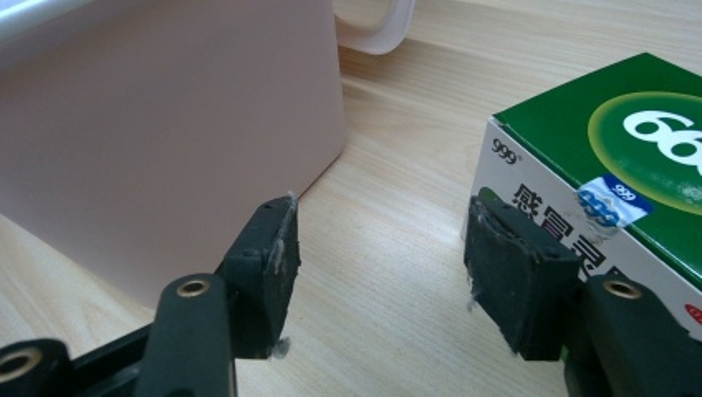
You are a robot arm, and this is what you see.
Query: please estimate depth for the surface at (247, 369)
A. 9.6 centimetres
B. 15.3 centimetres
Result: B
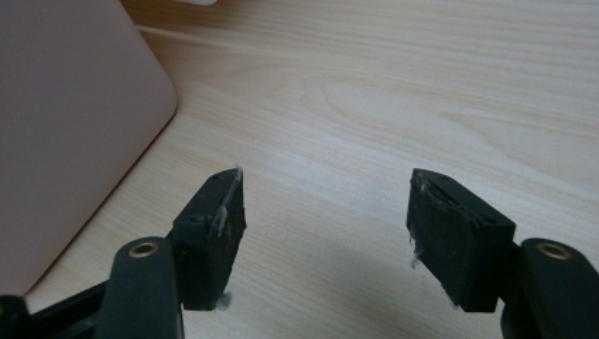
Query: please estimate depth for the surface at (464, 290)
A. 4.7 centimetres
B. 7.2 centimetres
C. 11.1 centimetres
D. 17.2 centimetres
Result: B
